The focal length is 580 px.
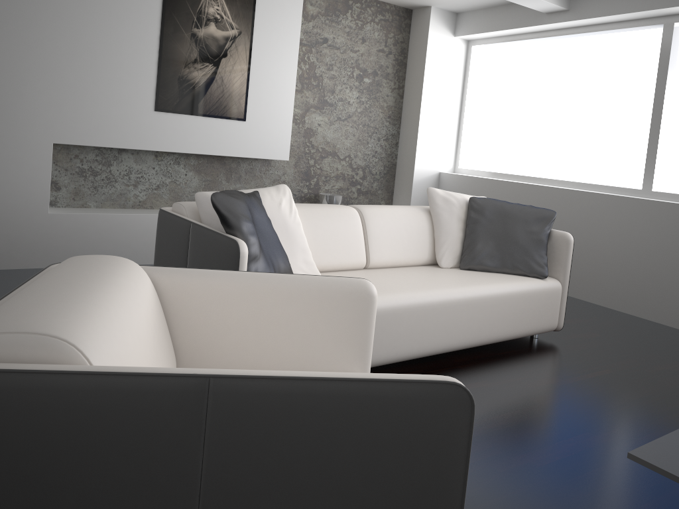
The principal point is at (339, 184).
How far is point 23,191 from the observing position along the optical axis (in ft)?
12.9

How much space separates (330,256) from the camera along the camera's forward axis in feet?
10.2

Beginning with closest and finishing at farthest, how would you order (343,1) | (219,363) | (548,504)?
(219,363), (548,504), (343,1)

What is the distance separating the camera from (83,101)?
408 cm

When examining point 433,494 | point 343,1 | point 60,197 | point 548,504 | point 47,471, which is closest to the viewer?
point 47,471

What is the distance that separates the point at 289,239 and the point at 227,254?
0.68 metres

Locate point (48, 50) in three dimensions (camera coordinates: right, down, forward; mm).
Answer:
(-1960, -900, 3927)

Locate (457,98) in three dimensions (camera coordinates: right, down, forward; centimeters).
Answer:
(123, -90, 610)

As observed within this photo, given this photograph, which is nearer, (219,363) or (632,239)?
(219,363)

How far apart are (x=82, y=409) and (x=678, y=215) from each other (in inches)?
167

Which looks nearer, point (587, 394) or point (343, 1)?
point (587, 394)

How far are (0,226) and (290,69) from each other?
2478 millimetres

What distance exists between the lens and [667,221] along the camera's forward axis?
4.17 meters

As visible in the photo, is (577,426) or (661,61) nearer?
(577,426)

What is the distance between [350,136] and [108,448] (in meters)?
4.92

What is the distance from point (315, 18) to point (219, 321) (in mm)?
4194

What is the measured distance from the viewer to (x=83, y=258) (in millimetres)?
1473

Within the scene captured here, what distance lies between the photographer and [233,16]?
4.63 metres

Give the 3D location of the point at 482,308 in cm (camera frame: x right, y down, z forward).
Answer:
(74, 64, 303)

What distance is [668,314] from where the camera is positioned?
13.6 feet

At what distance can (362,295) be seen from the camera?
1.70m

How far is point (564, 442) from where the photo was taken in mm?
2236

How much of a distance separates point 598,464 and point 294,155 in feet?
12.4
